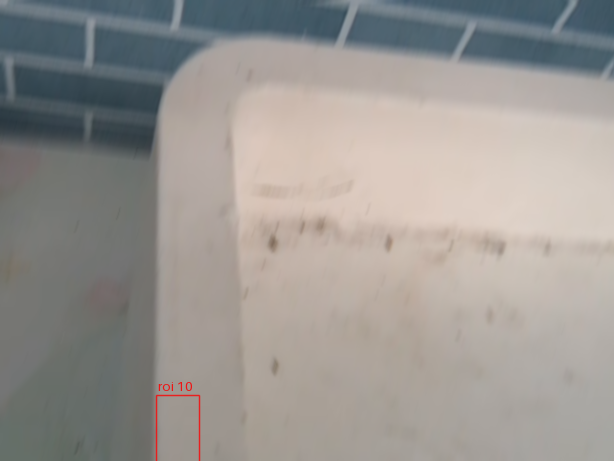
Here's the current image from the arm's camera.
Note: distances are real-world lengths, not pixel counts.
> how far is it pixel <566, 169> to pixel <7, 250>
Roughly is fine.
35 centimeters
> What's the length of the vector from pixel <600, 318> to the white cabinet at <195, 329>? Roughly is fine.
11 centimeters
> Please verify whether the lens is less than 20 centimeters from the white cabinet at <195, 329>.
yes
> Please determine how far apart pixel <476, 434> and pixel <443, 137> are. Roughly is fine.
6 centimeters
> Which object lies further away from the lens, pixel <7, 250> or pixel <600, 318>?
pixel <7, 250>
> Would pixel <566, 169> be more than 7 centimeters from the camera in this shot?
yes
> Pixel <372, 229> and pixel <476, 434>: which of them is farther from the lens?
pixel <372, 229>
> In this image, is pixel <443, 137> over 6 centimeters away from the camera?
yes
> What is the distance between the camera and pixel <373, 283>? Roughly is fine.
15 centimeters
